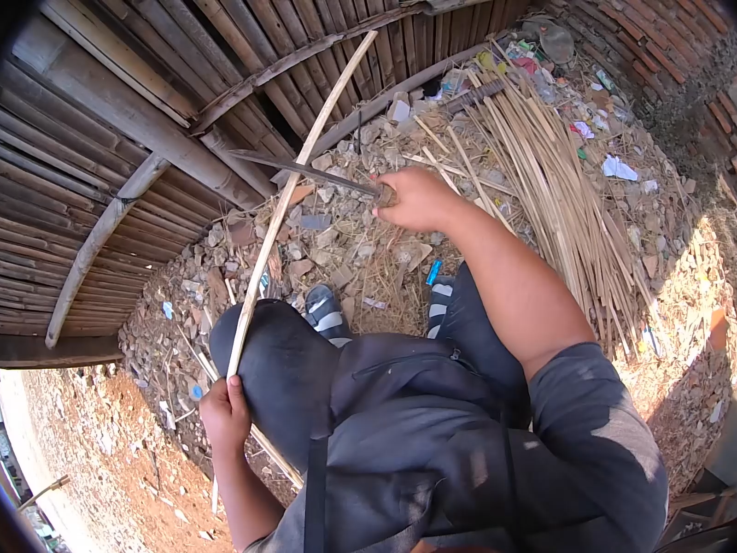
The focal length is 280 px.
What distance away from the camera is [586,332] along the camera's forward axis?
0.827 feet

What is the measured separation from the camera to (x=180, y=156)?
1.567 feet

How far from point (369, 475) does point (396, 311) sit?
494mm

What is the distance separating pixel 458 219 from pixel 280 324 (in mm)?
288

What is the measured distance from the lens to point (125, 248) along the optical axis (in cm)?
71.0

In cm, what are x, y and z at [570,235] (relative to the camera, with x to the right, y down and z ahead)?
(58.1, -11.7, 66.1)

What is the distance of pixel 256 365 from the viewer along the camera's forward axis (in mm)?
372

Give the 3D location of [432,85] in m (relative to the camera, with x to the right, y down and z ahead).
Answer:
(0.220, -0.686, 0.830)

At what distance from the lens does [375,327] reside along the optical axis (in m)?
0.719

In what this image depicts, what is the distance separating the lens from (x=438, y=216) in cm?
33.9

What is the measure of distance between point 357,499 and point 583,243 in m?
0.827

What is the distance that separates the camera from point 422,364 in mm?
354

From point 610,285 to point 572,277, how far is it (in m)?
0.140

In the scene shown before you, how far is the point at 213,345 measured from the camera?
15.36 inches

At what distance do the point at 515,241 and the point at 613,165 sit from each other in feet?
2.838

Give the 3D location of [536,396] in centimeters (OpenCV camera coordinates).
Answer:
(18.9, 13.8, 26.0)

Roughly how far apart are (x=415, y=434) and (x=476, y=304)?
0.203 m

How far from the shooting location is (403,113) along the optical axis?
0.791m
